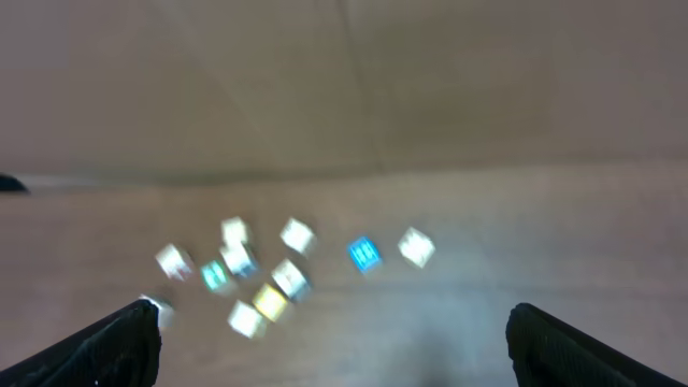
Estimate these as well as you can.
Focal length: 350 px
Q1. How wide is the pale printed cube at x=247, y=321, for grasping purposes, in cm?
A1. 3.2cm, roughly.

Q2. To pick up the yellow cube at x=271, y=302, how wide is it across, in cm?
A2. 4.0cm or so.

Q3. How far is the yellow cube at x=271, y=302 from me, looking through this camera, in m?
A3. About 0.431m.

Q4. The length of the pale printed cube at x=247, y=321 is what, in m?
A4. I'd put the pale printed cube at x=247, y=321 at 0.048m.

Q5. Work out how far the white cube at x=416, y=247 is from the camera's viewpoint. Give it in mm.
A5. Roughly 418mm from the viewpoint.

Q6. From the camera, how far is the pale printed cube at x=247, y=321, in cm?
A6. Roughly 42.7cm.

